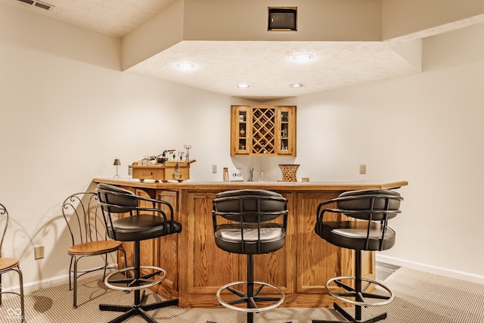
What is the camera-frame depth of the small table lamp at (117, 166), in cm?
338.5
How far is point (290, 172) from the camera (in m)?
4.688
